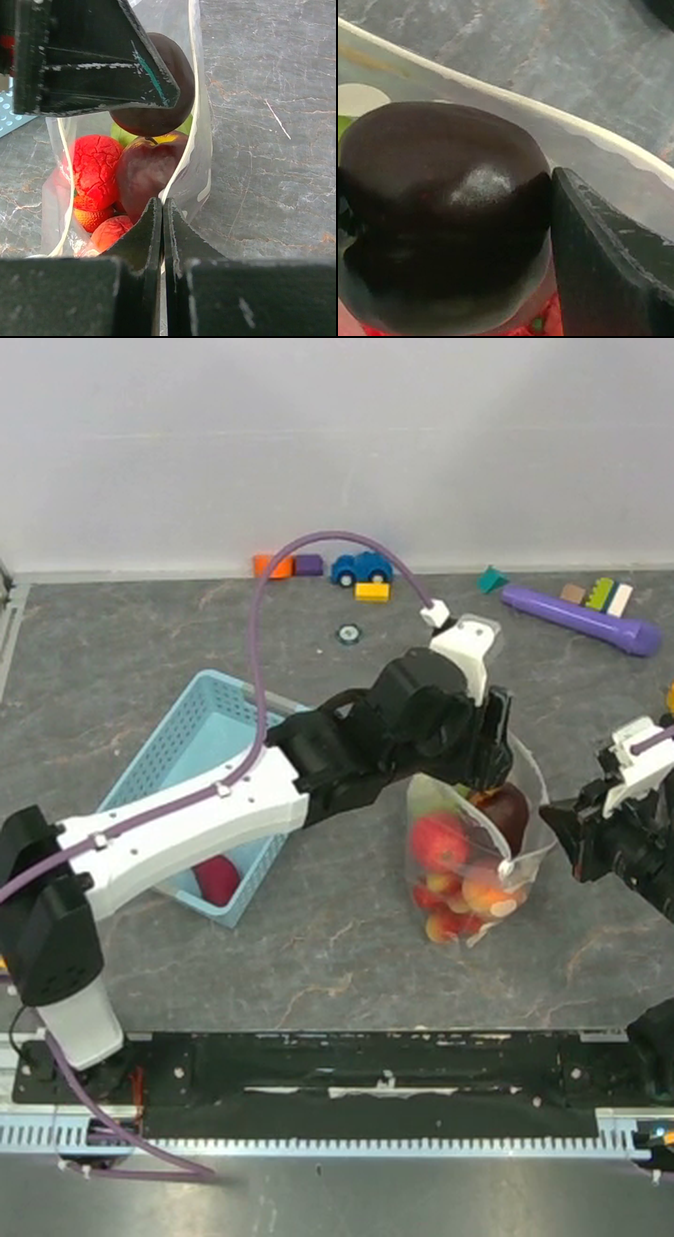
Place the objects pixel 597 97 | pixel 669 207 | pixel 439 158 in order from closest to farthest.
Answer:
pixel 439 158 → pixel 669 207 → pixel 597 97

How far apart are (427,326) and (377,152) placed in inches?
1.70

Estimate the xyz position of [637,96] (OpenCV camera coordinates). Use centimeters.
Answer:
(9.7, -5.4, 42.8)

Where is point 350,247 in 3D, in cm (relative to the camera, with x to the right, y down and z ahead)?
(-3.7, 1.9, 13.3)

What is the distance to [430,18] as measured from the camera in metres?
0.371

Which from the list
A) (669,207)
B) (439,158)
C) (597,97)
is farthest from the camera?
(597,97)

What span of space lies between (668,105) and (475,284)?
0.337 meters

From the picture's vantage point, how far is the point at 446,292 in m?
0.133

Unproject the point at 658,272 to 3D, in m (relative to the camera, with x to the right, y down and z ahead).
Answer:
(0.022, 0.015, 0.086)

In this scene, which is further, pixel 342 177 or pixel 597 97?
pixel 597 97

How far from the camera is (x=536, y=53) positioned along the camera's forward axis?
399mm

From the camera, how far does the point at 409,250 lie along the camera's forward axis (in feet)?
0.422

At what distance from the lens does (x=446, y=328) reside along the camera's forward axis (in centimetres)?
14.0

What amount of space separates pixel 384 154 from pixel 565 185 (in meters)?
0.042

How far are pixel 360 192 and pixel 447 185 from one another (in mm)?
20

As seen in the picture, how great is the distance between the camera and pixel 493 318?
144 mm

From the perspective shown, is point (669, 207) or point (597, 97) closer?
point (669, 207)

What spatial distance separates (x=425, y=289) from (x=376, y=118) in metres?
0.042

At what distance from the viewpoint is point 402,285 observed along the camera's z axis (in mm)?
131

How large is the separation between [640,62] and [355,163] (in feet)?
1.108

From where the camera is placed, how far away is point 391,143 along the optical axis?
132mm

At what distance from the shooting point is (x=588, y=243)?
4.27 inches

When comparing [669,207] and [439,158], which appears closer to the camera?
[439,158]
